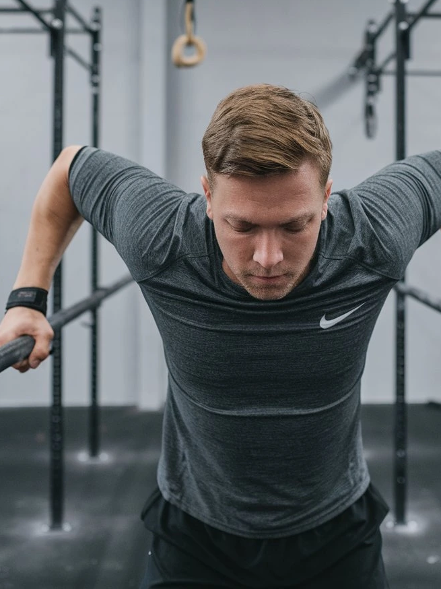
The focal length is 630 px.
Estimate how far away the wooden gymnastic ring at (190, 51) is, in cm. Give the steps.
Edges: (171, 51), (205, 51)
Real size ≈ 12.7 cm
Size in the image = 205 - 171 = 34 px
Depth = focal length * real size / size in the image = 630 * 12.7 / 34 = 235.3 cm
